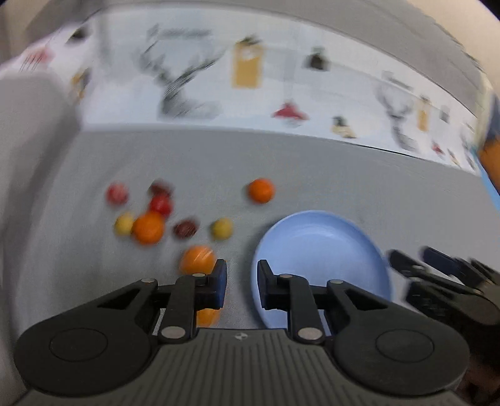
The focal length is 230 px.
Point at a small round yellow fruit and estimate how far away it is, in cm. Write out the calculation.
Pixel: (222, 227)
Endpoints: (222, 217), (222, 240)
Size in pixels = 240 - 217 = 23 px
Physical size ≈ 2.7 cm
Depth = focal length · physical size / size in pixels = 230 · 2.7 / 23 = 27.0 cm
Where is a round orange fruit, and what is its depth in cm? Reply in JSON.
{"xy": [148, 229], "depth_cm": 24.8}
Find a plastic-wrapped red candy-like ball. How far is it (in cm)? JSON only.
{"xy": [117, 195], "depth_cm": 26.4}
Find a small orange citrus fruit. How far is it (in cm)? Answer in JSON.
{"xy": [207, 317], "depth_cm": 20.5}
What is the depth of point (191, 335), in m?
0.06
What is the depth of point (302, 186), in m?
0.37
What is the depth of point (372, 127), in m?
0.53
